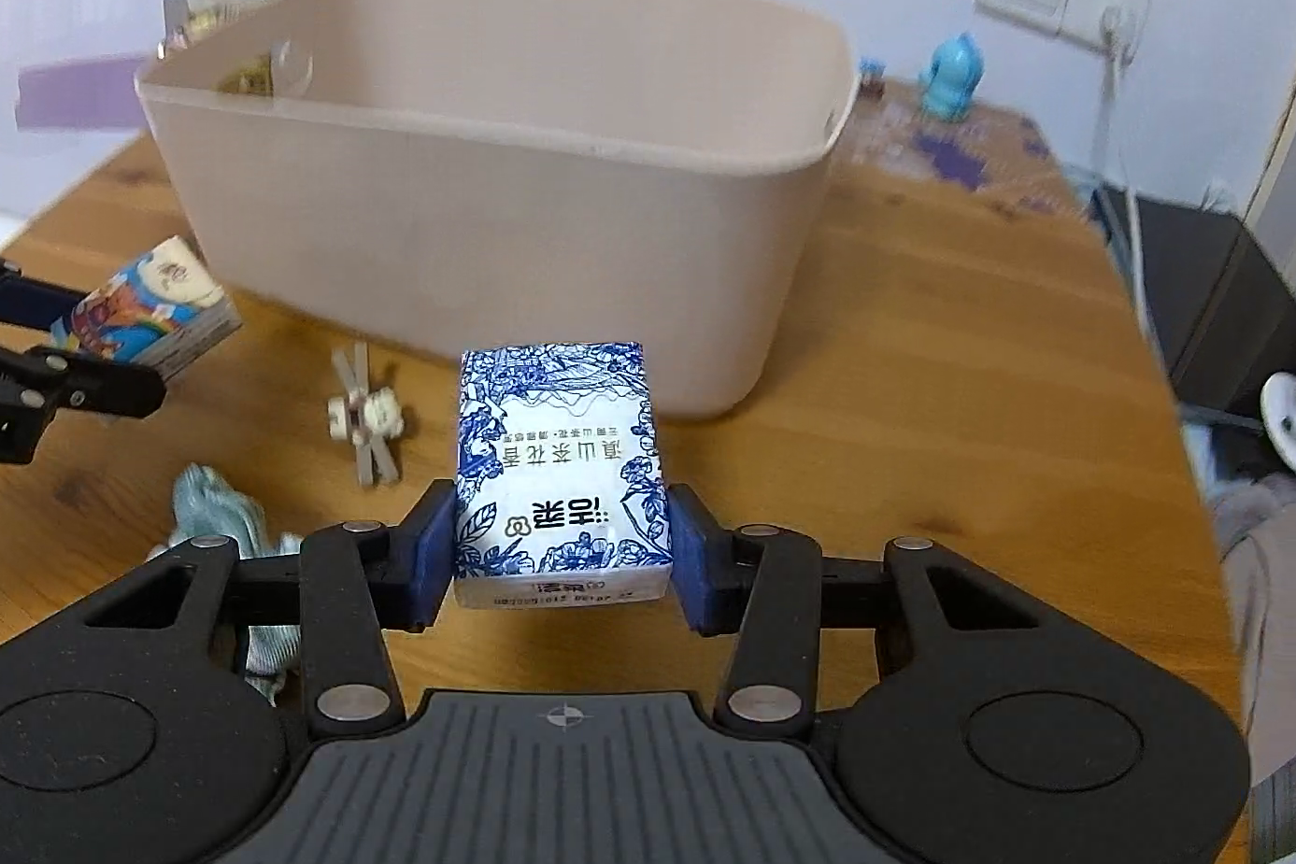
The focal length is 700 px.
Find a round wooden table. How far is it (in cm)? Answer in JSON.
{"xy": [943, 357], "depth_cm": 29.4}
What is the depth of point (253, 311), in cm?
31.7
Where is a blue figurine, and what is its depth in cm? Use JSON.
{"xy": [957, 77], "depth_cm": 46.7}
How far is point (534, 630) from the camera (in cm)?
20.5
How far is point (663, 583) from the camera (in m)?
0.127
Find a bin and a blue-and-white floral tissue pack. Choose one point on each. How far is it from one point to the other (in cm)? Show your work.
Bin: pixel (494, 235), depth ≈ 21.6 cm
Blue-and-white floral tissue pack: pixel (560, 478), depth ≈ 13.7 cm
Gap across the image ≈ 6.4 cm
Depth gap = 21.6 − 13.7 = 7.9 cm
Straight-line distance = √(gap across the image² + depth gap²) = √(6.4² + 7.9²) = 10.2 cm
